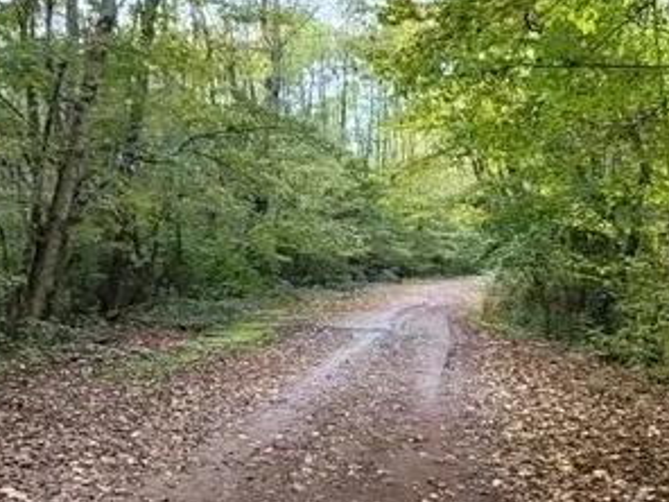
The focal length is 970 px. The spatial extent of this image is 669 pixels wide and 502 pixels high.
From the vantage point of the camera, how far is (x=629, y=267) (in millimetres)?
14939

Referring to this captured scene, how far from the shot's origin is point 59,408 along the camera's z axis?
33.1 feet

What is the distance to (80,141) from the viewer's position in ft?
48.7

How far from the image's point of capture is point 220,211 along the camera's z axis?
2031 cm

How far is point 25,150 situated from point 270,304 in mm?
10756

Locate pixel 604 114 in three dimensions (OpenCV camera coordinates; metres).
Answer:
(2.60, -1.35, 9.65)

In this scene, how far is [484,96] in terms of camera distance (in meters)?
8.15

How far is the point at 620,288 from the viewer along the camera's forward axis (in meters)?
15.7

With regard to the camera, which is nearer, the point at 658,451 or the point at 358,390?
the point at 658,451

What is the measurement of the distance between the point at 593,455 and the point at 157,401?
4.63 m

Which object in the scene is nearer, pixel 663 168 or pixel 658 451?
pixel 658 451

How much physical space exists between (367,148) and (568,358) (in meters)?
33.5

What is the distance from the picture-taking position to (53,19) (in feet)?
56.2

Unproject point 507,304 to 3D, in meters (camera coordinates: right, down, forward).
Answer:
(3.84, 1.17, 22.51)

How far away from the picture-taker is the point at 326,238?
25.2 m

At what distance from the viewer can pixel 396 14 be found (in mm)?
6848

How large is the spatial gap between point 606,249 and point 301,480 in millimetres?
10778

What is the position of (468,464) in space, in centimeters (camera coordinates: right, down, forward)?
(107, 175, 819)

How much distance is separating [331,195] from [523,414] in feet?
51.6

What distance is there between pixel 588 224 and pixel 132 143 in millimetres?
7811
